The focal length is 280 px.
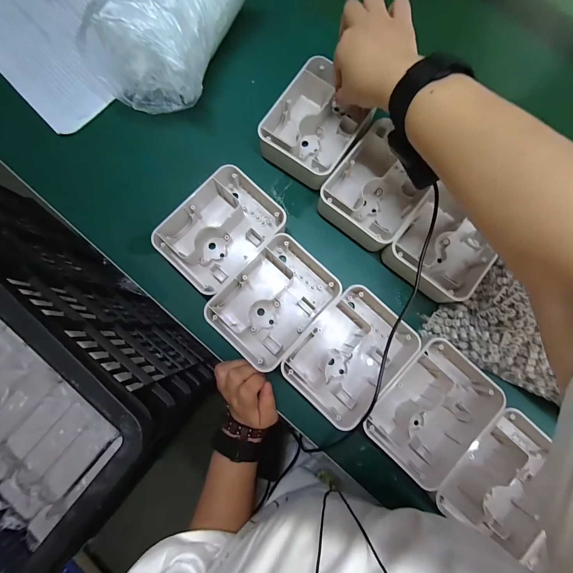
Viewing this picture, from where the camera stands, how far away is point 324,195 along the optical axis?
0.315 m

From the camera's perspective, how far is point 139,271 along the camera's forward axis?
1.147 ft

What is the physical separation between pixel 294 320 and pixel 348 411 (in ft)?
0.388

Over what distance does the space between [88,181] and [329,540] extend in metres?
0.459

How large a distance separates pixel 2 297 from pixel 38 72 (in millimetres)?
328

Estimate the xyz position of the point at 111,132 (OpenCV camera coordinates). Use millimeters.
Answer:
(-232, -205, 377)

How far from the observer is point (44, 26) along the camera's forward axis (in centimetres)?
38.5

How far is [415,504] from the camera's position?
0.317m

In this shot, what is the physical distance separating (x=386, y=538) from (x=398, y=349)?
6.77 inches

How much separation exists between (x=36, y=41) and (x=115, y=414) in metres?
0.497

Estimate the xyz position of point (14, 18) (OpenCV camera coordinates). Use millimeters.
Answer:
(-367, -362, 383)

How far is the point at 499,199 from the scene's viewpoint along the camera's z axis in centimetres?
18.4

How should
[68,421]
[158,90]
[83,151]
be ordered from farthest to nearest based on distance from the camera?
1. [68,421]
2. [83,151]
3. [158,90]

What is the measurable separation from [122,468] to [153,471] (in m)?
0.918

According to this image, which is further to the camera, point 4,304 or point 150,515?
point 150,515

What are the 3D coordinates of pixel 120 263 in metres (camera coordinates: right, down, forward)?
(-0.204, -0.028, 0.349)

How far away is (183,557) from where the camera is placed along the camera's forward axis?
0.258m

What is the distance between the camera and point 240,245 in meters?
0.344

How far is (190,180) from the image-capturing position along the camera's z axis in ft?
1.252

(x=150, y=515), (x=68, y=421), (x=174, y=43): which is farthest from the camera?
(x=150, y=515)

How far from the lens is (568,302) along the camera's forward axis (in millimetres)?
162

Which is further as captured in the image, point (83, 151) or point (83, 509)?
point (83, 151)
